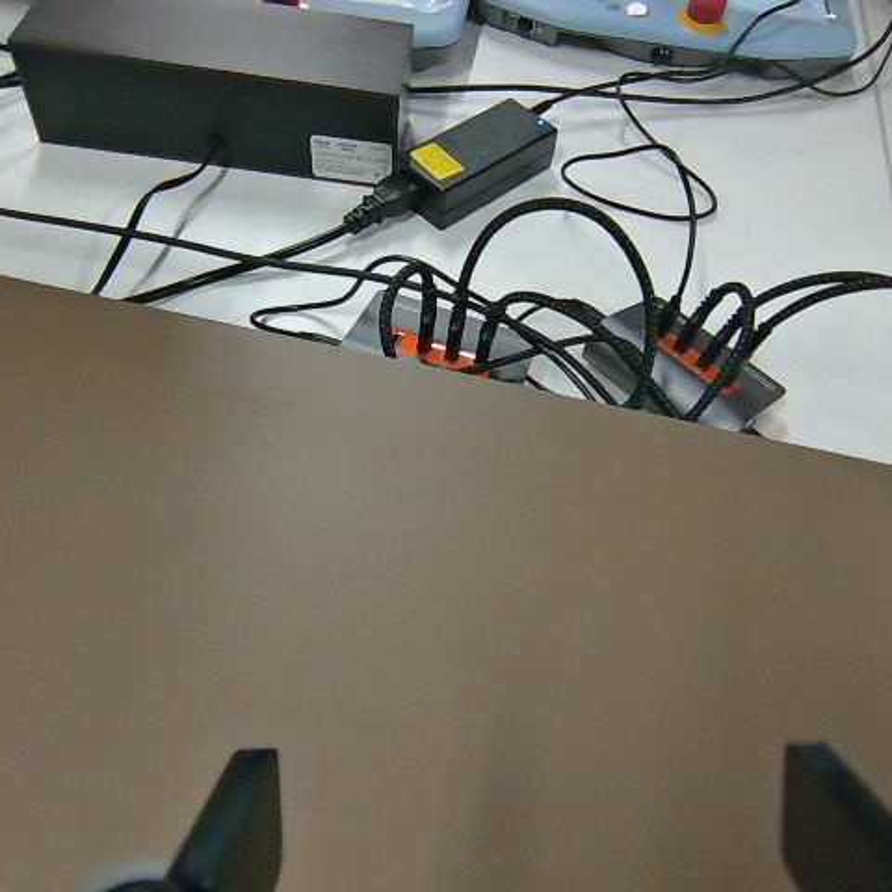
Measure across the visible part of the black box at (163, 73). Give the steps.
True size ≈ 21.6 cm
Edges: (13, 53), (404, 105)
Size in pixels = √((404 - 13)² + (105 - 53)²) = 394 px
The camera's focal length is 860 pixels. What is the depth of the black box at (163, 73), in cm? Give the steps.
Distance = focal length · true size / size in pixels = 860 · 21.6 / 394 = 47.1 cm
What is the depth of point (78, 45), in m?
0.474
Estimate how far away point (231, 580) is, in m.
0.306
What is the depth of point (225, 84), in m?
0.485
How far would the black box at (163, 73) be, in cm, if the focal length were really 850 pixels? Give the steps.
Distance = focal length · true size / size in pixels = 850 · 21.6 / 394 = 46.6 cm
